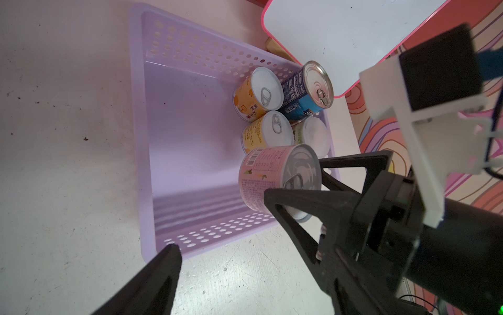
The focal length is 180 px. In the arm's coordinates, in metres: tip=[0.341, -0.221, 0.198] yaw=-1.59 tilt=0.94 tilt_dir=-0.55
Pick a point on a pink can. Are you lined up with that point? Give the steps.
Pink can: at (275, 166)
Going straight down, the gripper lands at: (174, 230)
Offset right in the picture ≈ 0.050 m
Offset up in the picture ≈ 0.060 m
Picture right, in the arm's axes = (cos(yaw), sin(yaw)) = (cos(-1.59), sin(-1.59)) = (-0.019, -1.000)
Picture up, in the arm's axes = (-sin(yaw), cos(yaw)) = (1.000, -0.019)
Move = offset right × picture right + offset up × picture up = 0.050 × (-0.019, -1.000) + 0.060 × (1.000, -0.019) = (0.059, -0.051) m
Goal = tip + move = (0.341, -0.221) + (0.059, -0.051) = (0.400, -0.272) m
Distance to move = √(0.059² + (-0.051)²) = 0.078 m
Lined up (within 0.02 m)? 0.078 ≥ 0.02, so no
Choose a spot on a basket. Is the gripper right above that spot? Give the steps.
Basket: at (191, 64)
Going straight down, the gripper lands at: (174, 230)
Offset right in the picture ≈ -0.008 m, ignoring height (the point only appears right of the landing spot because of the viewpoint)
Offset up in the picture ≈ 0.233 m
Picture right, in the arm's axes = (cos(yaw), sin(yaw)) = (cos(-1.59), sin(-1.59)) = (-0.019, -1.000)
Picture up, in the arm's axes = (-sin(yaw), cos(yaw)) = (1.000, -0.019)
Move = offset right × picture right + offset up × picture up = -0.008 × (-0.019, -1.000) + 0.233 × (1.000, -0.019) = (0.233, 0.004) m
Goal = tip + move = (0.341, -0.221) + (0.233, 0.004) = (0.574, -0.217) m
Distance to move = √(0.233² + 0.004²) = 0.233 m
Lined up (within 0.02 m)? 0.233 ≥ 0.02, so no
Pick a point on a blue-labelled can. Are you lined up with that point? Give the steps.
Blue-labelled can: at (308, 90)
Going straight down, the gripper lands at: (174, 230)
Offset right in the picture ≈ 0.159 m
Offset up in the picture ≈ 0.204 m
Picture right, in the arm's axes = (cos(yaw), sin(yaw)) = (cos(-1.59), sin(-1.59)) = (-0.019, -1.000)
Picture up, in the arm's axes = (-sin(yaw), cos(yaw)) = (1.000, -0.019)
Move = offset right × picture right + offset up × picture up = 0.159 × (-0.019, -1.000) + 0.204 × (1.000, -0.019) = (0.201, -0.163) m
Goal = tip + move = (0.341, -0.221) + (0.201, -0.163) = (0.542, -0.384) m
Distance to move = √(0.201² + (-0.163)²) = 0.259 m
Lined up (within 0.02 m)? 0.259 ≥ 0.02, so no
